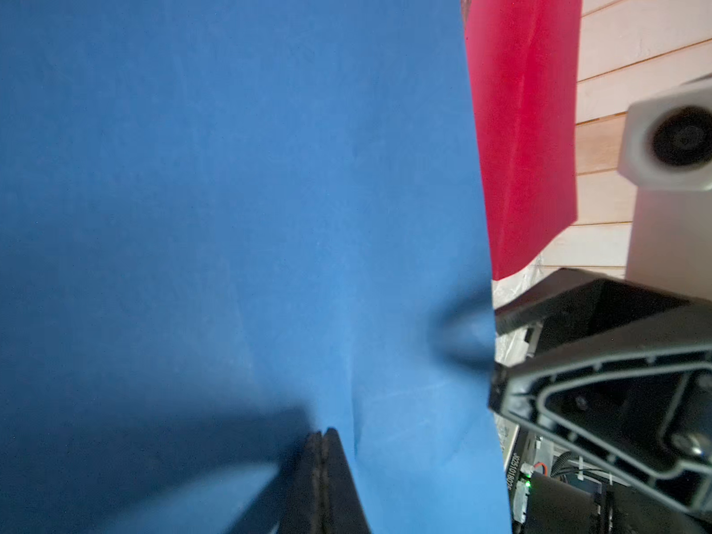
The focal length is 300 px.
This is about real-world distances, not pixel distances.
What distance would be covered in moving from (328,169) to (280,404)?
6.1cm

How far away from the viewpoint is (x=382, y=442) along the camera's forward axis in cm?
11.8

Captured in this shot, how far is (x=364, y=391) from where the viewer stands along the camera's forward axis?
109 millimetres

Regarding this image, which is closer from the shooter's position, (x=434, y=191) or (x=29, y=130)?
(x=29, y=130)

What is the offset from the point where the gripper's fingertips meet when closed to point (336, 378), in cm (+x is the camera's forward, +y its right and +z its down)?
(0.2, 0.4, -1.7)

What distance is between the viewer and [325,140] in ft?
0.243

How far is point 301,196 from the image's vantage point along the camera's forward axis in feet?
0.237

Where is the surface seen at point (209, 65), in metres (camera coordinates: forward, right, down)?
(0.054, -0.028, -0.035)

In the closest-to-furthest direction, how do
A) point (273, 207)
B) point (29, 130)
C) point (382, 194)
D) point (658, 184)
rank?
1. point (29, 130)
2. point (273, 207)
3. point (382, 194)
4. point (658, 184)

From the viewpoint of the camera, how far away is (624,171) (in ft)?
0.460

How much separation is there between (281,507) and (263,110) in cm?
9.9

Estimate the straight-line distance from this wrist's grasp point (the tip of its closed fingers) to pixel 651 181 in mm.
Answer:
158

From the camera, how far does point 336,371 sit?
0.096 m

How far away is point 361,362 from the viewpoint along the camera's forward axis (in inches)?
4.12

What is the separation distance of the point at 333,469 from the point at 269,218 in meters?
0.060

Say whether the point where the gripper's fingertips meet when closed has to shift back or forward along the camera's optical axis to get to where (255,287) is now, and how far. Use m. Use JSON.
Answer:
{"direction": "back", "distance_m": 0.025}

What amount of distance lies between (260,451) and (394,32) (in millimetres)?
108

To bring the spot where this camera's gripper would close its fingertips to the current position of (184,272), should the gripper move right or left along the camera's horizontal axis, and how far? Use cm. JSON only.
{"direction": "left", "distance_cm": 2.5}

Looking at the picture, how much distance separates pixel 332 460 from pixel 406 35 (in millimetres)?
105

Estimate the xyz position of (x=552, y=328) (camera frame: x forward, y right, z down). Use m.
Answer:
(0.152, 0.092, 0.027)

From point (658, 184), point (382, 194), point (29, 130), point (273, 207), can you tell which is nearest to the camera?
point (29, 130)

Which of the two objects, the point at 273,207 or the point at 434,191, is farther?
the point at 434,191

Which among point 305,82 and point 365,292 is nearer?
point 305,82

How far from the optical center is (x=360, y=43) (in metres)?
0.075

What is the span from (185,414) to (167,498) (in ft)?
0.057

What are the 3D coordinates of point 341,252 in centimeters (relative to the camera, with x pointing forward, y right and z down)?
(8.5, -0.4, -0.4)

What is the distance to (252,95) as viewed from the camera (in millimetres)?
59
